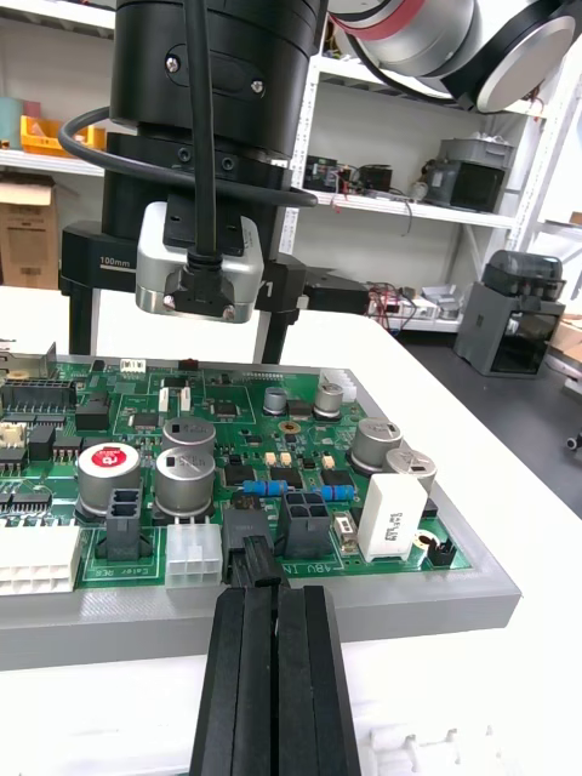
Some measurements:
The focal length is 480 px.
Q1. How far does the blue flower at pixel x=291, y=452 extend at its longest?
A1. I can't see the blue flower here.

